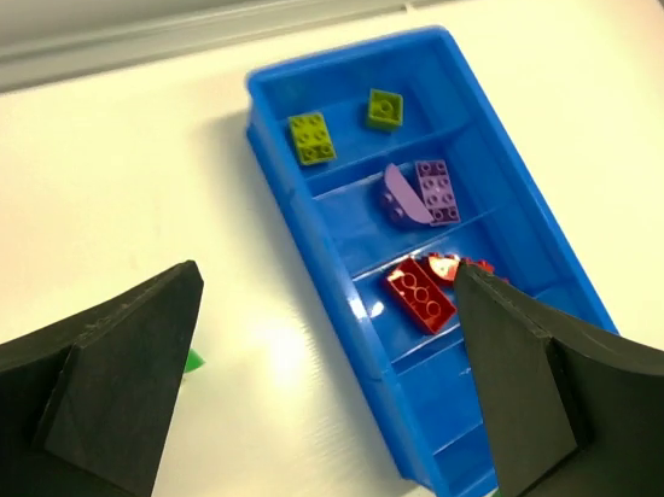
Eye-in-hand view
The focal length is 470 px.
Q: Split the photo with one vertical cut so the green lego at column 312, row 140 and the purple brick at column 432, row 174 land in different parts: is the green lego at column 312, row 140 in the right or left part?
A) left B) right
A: A) left
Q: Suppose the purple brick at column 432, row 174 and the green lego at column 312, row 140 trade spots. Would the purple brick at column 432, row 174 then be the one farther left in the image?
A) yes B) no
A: A) yes
